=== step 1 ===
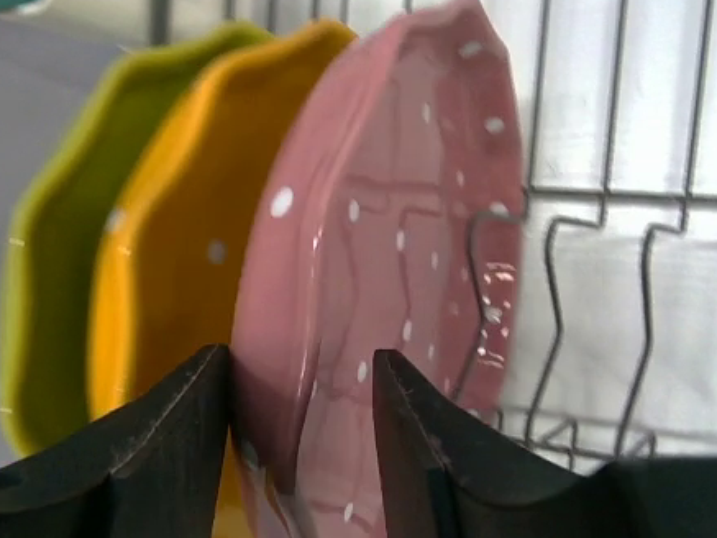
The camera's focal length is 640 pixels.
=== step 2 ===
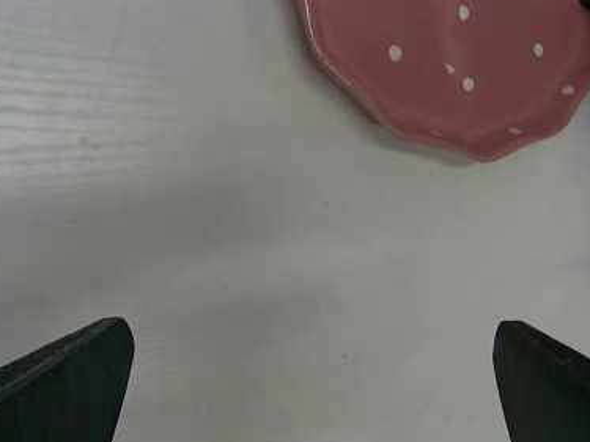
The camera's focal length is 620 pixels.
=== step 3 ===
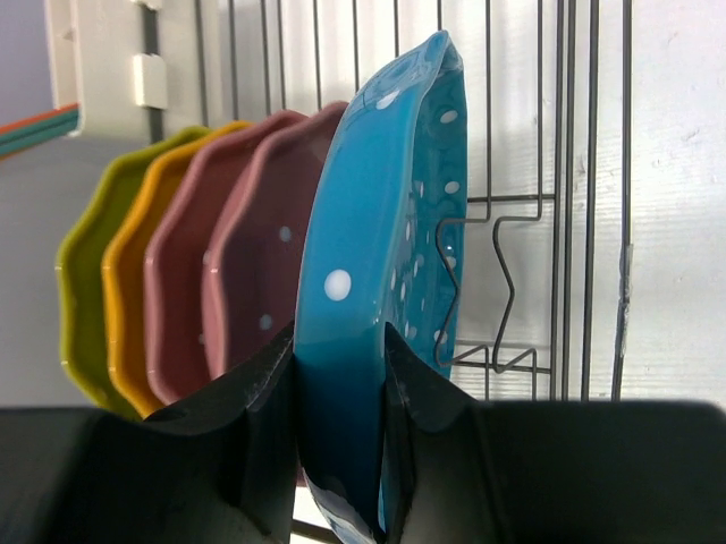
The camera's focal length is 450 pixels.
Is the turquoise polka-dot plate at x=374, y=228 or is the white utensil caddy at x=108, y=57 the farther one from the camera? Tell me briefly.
Probably the white utensil caddy.
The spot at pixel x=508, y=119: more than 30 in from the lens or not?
No.
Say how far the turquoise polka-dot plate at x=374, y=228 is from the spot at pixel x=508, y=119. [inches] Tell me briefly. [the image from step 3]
About 9.2 in.
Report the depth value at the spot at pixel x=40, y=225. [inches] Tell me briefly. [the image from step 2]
9.2 in.
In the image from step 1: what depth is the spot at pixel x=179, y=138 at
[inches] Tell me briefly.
Depth: 6.1 in.
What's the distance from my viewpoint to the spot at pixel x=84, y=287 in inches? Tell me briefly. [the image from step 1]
About 6.5 in from the camera.
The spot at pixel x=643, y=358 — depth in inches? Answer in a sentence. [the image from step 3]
I'd estimate 10.8 in.
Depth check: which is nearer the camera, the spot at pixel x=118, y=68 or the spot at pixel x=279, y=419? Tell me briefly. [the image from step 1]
Should be the spot at pixel x=279, y=419.
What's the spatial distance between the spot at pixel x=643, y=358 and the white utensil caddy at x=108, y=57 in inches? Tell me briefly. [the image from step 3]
About 14.5 in, straight-line.
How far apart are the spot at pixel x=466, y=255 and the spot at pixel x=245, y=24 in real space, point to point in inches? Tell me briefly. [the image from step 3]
Close to 9.9 in.
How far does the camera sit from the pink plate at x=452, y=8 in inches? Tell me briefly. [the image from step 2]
Estimated at 11.6 in.
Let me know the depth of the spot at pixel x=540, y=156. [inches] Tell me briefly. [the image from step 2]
About 13.2 in from the camera.
